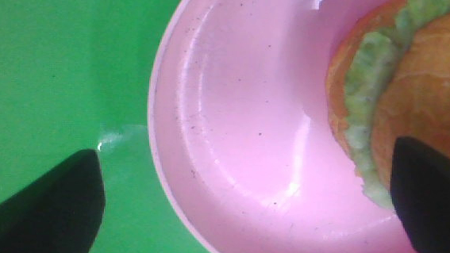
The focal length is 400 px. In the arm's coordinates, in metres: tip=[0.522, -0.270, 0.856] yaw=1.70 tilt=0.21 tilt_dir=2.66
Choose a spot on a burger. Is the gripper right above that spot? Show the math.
Burger: pixel (411, 70)
Going straight down, the gripper lands at: (215, 94)
Error right in the image ≈ 0.071 m
Error up in the image ≈ 0.024 m
Image right, in the arm's axes = (cos(yaw), sin(yaw)) = (cos(1.70), sin(1.70)) = (-0.129, 0.992)
Image up, in the arm's axes = (-sin(yaw), cos(yaw)) = (-0.992, -0.129)
Move = error right × image right + error up × image up = 0.071 × (-0.129, 0.992) + 0.024 × (-0.992, -0.129) = (-0.033, 0.067) m
Target = tip + move = (0.522, -0.270) + (-0.033, 0.067) = (0.489, -0.203) m
Distance to move = √((-0.033)² + 0.067²) = 0.075 m
Lined up (within 0.02 m)? 0.075 ≥ 0.02, so no
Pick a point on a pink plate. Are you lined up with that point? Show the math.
Pink plate: pixel (258, 178)
Going straight down, the gripper lands at: (215, 94)
Error right in the image ≈ 0.024 m
Error up in the image ≈ -0.049 m
Image right, in the arm's axes = (cos(yaw), sin(yaw)) = (cos(1.70), sin(1.70)) = (-0.129, 0.992)
Image up, in the arm's axes = (-sin(yaw), cos(yaw)) = (-0.992, -0.129)
Move = error right × image right + error up × image up = 0.024 × (-0.129, 0.992) + (-0.049) × (-0.992, -0.129) = (0.046, 0.030) m
Target = tip + move = (0.522, -0.270) + (0.046, 0.030) = (0.568, -0.240) m
Distance to move = √(0.046² + 0.030²) = 0.055 m
Lined up (within 0.02 m)? 0.055 ≥ 0.02, so no
